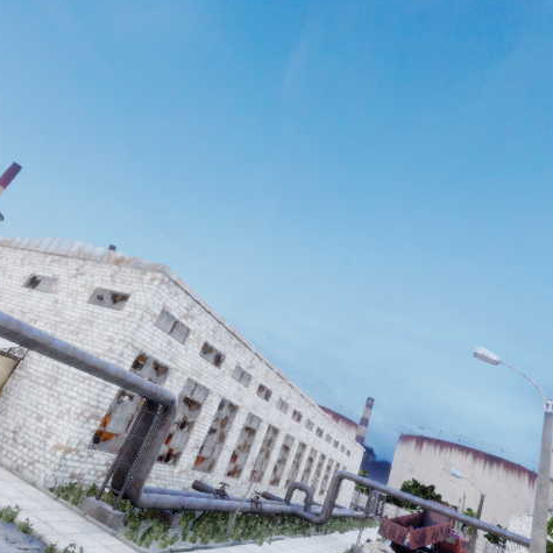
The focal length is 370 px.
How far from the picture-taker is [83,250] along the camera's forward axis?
24.1m

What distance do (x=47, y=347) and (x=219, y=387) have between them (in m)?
16.3

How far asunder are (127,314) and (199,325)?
486 cm

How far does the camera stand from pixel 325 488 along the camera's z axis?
5110cm

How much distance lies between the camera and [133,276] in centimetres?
2151

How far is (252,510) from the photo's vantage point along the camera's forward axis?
23.0 metres

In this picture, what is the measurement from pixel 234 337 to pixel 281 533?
44.7 ft

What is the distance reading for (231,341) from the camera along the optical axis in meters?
26.8

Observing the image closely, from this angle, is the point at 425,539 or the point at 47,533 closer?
the point at 47,533

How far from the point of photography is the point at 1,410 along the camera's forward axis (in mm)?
19524

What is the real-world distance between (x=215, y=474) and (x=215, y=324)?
11721 millimetres

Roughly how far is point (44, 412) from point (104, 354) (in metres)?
3.79

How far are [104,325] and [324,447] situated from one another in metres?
37.9

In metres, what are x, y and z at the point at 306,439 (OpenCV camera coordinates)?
(3.63, 19.38, 42.09)

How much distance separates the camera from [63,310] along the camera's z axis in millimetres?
22107

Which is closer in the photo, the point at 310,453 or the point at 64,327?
the point at 64,327

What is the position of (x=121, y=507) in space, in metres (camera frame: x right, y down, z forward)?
(-6.87, 10.42, 16.37)

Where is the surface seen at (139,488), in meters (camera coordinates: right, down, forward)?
(-5.49, 8.64, 14.77)

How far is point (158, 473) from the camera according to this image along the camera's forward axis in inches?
864

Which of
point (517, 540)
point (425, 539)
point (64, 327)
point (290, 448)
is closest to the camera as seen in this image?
point (64, 327)

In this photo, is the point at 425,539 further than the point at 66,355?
Yes

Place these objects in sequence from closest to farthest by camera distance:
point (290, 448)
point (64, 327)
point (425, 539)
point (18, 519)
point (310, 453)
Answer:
point (18, 519) < point (64, 327) < point (425, 539) < point (290, 448) < point (310, 453)

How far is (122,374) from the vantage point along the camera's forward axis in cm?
1355
